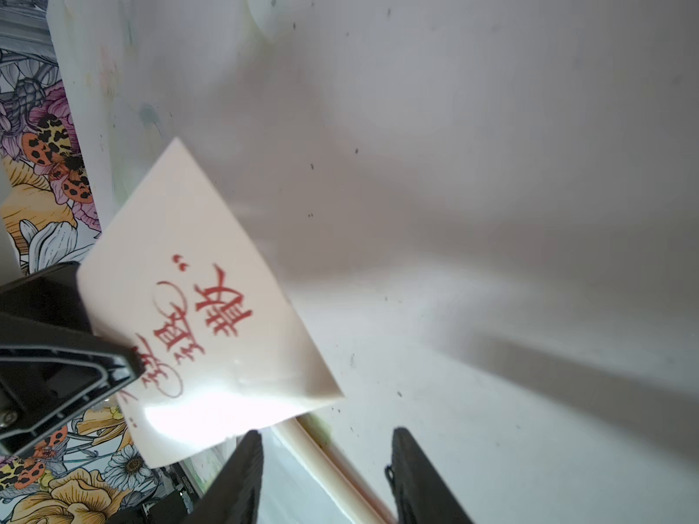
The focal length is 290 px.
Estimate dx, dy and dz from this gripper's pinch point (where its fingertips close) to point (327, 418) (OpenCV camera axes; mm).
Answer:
(-7, 34, 82)

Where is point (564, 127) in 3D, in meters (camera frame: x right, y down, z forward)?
(0.052, -0.031, 0.078)

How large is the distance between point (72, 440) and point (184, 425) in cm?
77.4

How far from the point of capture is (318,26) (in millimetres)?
117

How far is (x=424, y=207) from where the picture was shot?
105mm

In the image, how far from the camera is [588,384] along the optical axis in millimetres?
86

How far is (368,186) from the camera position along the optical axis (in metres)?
0.117

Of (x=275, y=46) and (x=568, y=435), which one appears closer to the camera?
(x=568, y=435)

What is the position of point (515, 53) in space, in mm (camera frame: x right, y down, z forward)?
(42, -49, 81)

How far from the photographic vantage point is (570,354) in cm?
8.7

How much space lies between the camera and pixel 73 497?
603mm

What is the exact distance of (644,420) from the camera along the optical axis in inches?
3.16

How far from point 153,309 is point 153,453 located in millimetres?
91

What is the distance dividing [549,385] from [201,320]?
0.393 ft

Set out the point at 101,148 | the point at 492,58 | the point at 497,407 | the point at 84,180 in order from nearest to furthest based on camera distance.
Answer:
the point at 492,58 → the point at 497,407 → the point at 101,148 → the point at 84,180

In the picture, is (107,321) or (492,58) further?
(107,321)

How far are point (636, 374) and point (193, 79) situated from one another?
0.819 feet

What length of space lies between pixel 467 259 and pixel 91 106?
527mm

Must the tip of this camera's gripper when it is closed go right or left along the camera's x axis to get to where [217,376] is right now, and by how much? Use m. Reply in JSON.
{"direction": "left", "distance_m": 0.047}

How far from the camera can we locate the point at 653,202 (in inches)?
2.79

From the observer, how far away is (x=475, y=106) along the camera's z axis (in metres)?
0.088

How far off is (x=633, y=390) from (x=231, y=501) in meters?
0.103

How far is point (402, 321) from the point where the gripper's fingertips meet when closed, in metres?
0.051

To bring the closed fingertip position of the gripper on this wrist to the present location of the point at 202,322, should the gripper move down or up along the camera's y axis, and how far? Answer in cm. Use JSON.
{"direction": "up", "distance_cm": 3.2}

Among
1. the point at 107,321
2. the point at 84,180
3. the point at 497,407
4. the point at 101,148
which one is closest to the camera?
the point at 497,407

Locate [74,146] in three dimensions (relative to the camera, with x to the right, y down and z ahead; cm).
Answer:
(-55.1, -21.6, 55.1)
